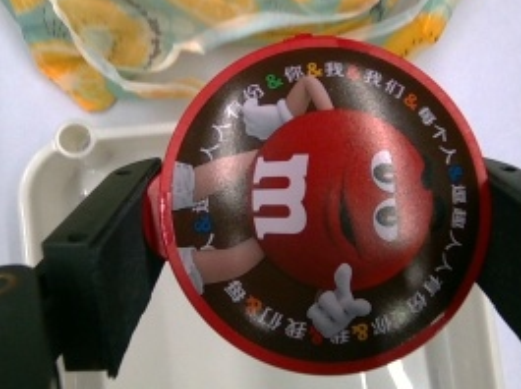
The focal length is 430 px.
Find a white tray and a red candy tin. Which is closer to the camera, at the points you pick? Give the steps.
White tray: pixel (50, 177), depth ≈ 18.8 cm
Red candy tin: pixel (321, 203), depth ≈ 8.0 cm
Comparison: 8.0 < 18.8
Closer to the camera: red candy tin
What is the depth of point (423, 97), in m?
0.08
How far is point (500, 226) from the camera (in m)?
0.08
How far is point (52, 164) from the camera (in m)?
0.18
